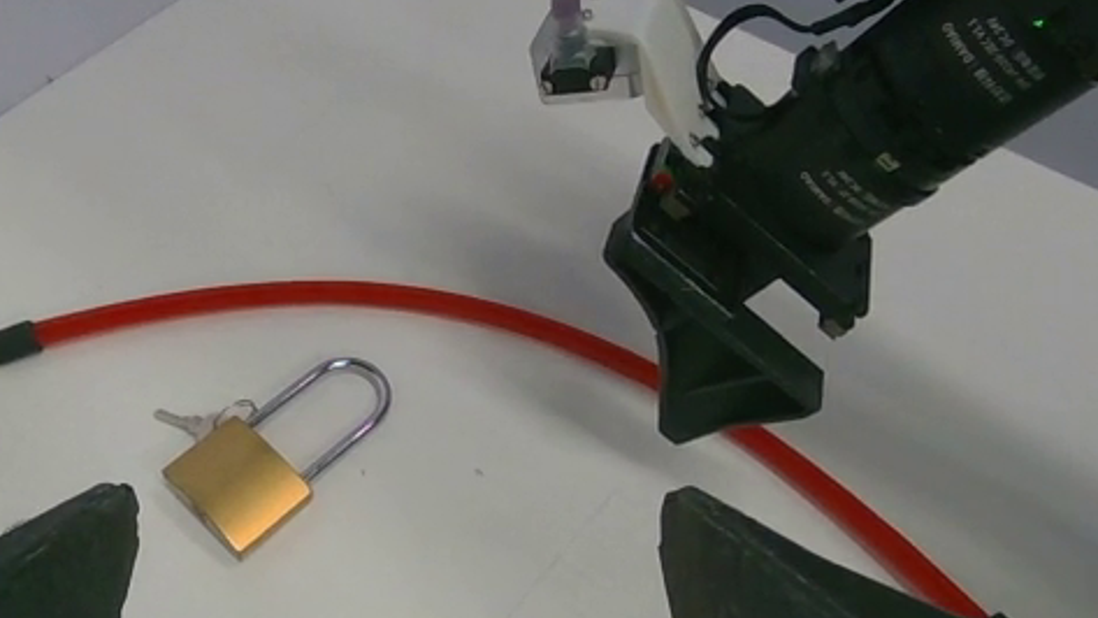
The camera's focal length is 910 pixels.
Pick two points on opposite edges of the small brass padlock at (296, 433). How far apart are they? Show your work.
Physical span ≈ 11.5 cm
Opposite edges: (201, 515), (373, 367)
Span in the image = √((373 - 201)² + (515 - 367)²) = 227 px
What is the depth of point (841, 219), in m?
0.310
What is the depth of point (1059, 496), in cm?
40.8
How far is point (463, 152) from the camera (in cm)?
54.4
